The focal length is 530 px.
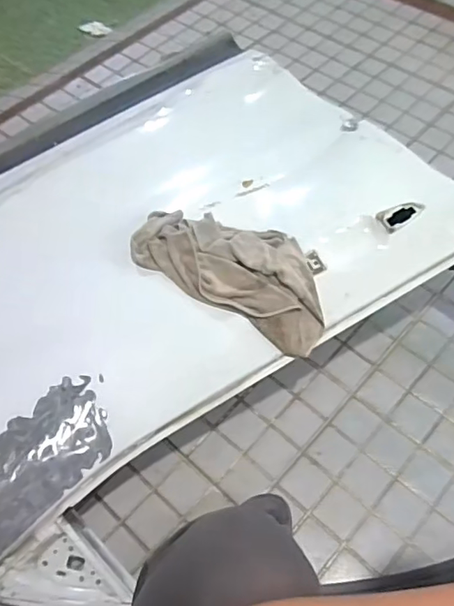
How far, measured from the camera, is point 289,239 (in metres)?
0.952

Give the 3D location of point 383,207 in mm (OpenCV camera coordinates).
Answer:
(285, -172, 966)

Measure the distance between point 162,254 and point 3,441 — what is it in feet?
1.327

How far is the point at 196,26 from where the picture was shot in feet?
6.095

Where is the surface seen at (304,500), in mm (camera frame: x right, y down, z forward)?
(139, 352, 929)

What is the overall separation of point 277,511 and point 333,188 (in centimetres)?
59.5

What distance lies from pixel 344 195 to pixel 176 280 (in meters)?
0.356

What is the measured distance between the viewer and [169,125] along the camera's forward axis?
124.0 centimetres

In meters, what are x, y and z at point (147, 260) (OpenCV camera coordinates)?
(-0.142, -0.074, 0.964)

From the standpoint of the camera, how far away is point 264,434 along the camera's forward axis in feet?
3.290

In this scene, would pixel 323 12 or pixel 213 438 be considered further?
pixel 323 12

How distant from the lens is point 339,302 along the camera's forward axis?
0.921 m

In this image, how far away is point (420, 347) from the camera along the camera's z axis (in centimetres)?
108.9

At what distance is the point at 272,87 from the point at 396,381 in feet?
2.326

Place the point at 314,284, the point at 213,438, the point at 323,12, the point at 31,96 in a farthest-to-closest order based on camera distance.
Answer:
the point at 323,12 > the point at 31,96 > the point at 213,438 > the point at 314,284

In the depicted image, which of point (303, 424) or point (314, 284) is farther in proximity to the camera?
point (303, 424)

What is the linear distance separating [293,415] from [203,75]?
860 millimetres

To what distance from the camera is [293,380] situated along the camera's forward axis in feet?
3.447

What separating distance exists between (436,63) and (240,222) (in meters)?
1.112

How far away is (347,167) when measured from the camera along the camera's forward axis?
3.391 ft

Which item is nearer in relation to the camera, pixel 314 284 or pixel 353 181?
pixel 314 284

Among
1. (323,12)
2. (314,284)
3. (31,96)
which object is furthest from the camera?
(323,12)

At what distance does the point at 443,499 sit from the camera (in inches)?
36.08
